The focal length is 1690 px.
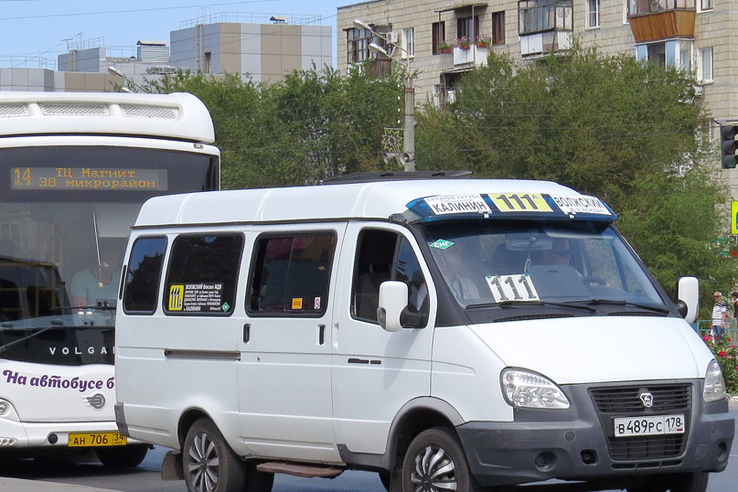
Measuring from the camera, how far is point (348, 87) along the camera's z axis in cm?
7198

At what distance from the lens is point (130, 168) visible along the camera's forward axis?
49.8ft

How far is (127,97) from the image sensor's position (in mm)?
15562

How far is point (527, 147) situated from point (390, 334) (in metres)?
50.7

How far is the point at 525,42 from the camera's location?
7528 centimetres

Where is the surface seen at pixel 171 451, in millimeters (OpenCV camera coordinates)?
(-1504, 1563, 12910)

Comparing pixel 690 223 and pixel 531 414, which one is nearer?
pixel 531 414

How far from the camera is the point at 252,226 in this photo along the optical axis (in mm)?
12049

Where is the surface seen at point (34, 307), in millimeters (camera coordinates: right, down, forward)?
(-2855, 527, 14492)

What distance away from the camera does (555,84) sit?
62.0 metres

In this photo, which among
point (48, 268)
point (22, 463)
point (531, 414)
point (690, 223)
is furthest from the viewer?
point (690, 223)

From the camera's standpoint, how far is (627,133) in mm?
60595

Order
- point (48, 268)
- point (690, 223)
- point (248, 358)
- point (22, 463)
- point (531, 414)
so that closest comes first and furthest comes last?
point (531, 414), point (248, 358), point (48, 268), point (22, 463), point (690, 223)

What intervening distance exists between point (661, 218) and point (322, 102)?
2273 cm

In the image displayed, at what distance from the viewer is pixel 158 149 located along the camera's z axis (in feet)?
50.7

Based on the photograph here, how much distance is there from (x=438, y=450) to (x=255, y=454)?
196 cm

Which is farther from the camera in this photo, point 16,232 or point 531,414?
point 16,232

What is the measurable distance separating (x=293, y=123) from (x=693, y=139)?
18332 millimetres

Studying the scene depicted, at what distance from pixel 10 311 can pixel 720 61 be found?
5527 centimetres

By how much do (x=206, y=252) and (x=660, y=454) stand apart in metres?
3.92

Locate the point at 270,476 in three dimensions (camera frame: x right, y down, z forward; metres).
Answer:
(-0.72, 1.68, 12.32)

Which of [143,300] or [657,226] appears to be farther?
[657,226]

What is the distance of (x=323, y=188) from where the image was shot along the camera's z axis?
1156 centimetres
